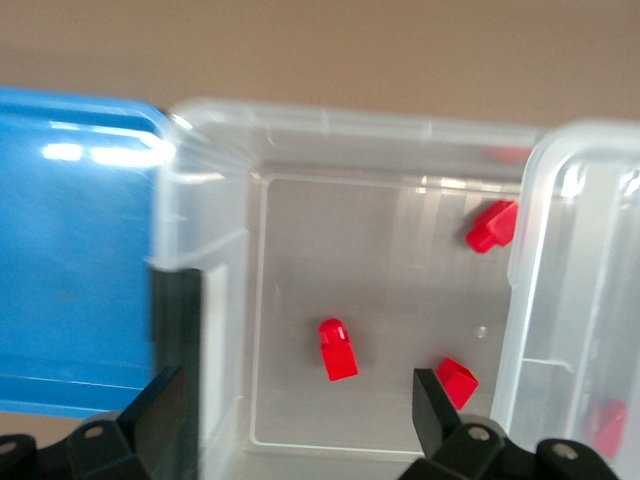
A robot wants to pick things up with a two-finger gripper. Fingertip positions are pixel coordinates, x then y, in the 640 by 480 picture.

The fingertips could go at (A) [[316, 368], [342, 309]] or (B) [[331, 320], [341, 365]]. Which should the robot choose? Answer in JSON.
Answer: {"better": "A", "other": "blocked"}

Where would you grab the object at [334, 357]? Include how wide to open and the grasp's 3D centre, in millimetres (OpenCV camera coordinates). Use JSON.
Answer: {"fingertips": [[313, 348], [360, 336]], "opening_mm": 52, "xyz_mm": [15, 106, 420]}

